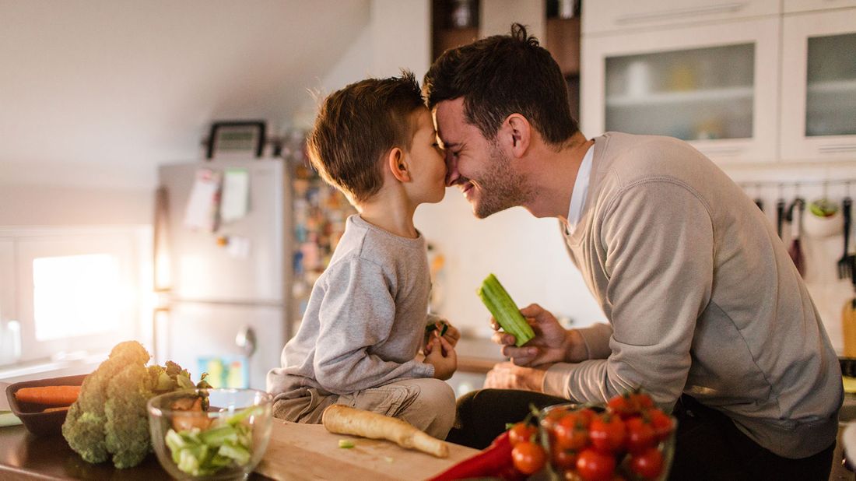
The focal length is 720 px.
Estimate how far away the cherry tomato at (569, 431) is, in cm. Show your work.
Endpoints: (571, 412), (571, 450)
Actual span ≈ 4.6 cm
Apparent span = 450 - 412 = 38 px
Depth = focal length · actual span / apparent span = 720 · 4.6 / 38 = 87.2 cm
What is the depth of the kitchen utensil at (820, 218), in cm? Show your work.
Endpoints: (802, 220), (844, 220)
Actual span ≈ 16.5 cm
Apparent span = 844 - 802 = 42 px
Depth = focal length · actual span / apparent span = 720 · 16.5 / 42 = 282.9 cm
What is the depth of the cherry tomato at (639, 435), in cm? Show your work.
Endpoints: (636, 417), (636, 453)
Actual span ≈ 4.3 cm
Apparent span = 453 - 417 = 36 px
Depth = focal length · actual span / apparent span = 720 · 4.3 / 36 = 86.0 cm
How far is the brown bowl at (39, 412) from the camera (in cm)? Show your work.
Endpoints: (7, 386), (79, 386)
Actual span ≈ 13.2 cm
Apparent span = 79 - 7 = 72 px
Depth = focal length · actual span / apparent span = 720 · 13.2 / 72 = 132.0 cm
